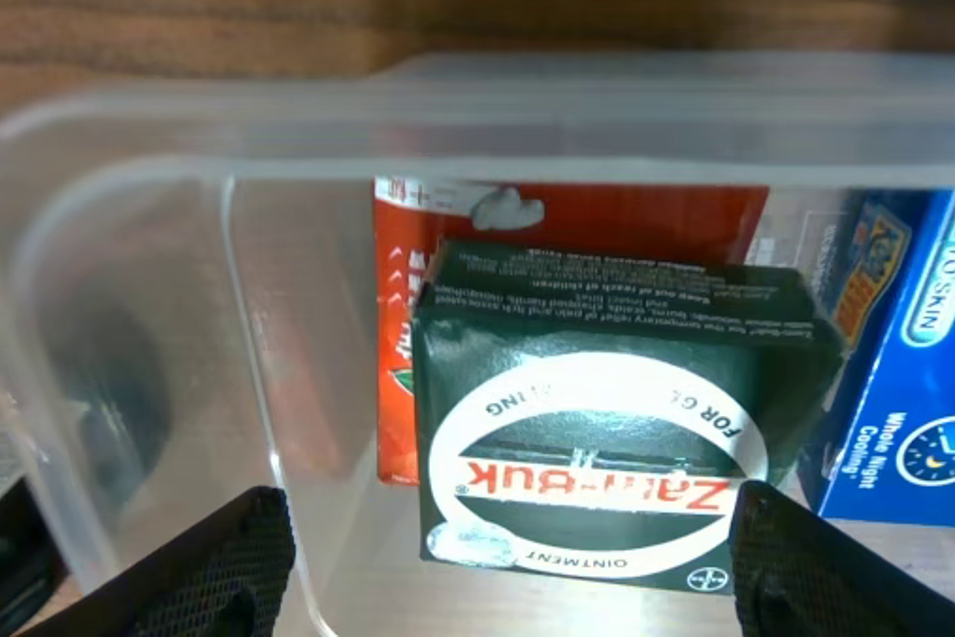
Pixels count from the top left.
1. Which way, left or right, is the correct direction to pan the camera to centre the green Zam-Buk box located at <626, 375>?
Right.
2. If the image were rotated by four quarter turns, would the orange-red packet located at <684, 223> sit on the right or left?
Right.
